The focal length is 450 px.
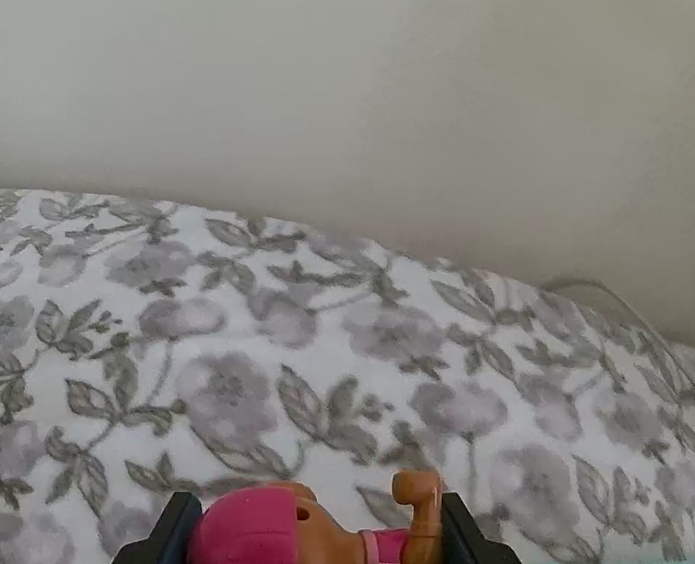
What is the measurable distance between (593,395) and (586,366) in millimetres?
29

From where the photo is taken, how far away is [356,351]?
1.030ft

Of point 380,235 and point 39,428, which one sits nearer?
point 39,428

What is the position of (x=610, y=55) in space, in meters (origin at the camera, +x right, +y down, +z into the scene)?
(0.219, -0.204, 0.300)

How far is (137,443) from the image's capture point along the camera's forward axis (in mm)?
236

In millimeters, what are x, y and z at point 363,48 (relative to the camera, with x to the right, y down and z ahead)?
(17, -199, 346)

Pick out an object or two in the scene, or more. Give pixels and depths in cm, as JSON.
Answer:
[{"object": "floral bedspread", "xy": [56, 358], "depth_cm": 27.3}]

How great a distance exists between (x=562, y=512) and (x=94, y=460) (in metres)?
0.298

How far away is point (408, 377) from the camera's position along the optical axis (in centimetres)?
30.4

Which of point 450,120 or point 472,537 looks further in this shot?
point 450,120

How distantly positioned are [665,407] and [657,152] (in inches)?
9.11

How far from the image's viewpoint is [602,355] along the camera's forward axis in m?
0.356

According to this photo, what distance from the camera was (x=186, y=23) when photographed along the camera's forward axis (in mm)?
346

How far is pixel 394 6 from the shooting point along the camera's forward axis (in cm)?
32.0

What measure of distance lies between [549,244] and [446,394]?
0.212 m

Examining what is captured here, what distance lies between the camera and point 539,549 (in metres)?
0.220

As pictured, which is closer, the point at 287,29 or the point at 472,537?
the point at 472,537

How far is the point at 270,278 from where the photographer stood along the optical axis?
0.359m
